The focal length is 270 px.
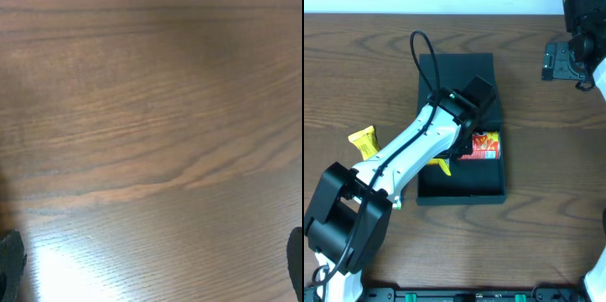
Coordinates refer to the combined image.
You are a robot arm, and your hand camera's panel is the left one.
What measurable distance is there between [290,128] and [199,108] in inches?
4.94

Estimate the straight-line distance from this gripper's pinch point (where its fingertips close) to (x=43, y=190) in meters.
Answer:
0.24

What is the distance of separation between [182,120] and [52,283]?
23.8 centimetres

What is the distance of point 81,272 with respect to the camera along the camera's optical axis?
308 millimetres

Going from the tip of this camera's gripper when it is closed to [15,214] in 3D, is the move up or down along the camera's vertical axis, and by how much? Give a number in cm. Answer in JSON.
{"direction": "down", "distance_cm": 3.6}

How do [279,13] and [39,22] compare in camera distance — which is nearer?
[39,22]

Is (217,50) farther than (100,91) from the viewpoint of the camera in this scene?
Yes

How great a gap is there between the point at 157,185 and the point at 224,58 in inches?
6.94

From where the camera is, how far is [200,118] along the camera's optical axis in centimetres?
33.1

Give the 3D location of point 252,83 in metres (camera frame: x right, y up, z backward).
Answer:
(0.129, 0.085, -0.343)

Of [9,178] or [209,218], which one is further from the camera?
[209,218]

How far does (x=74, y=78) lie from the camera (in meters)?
0.31

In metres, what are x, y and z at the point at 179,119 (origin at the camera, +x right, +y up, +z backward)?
(0.034, 0.038, -0.327)

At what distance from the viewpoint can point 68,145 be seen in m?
0.30

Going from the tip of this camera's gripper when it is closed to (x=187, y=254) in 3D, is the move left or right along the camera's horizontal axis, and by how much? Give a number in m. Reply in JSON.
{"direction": "right", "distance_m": 0.044}

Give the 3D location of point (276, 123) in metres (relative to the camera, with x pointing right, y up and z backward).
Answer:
(0.161, 0.035, -0.349)

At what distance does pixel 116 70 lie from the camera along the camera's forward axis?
314 mm

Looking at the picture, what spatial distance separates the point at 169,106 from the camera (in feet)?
1.07

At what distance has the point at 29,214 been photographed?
0.979 ft

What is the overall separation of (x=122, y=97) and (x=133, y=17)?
95 mm

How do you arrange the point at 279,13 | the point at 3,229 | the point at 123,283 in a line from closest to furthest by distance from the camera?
the point at 3,229 < the point at 123,283 < the point at 279,13

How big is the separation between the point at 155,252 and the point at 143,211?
0.05 metres

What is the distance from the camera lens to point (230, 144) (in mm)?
338

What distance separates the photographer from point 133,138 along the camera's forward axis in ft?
1.04

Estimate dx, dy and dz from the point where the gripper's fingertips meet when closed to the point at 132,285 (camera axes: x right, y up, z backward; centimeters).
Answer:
(-2.2, -12.3, -22.3)

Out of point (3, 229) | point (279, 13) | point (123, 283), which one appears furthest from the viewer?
point (279, 13)

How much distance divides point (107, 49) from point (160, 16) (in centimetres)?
7.5
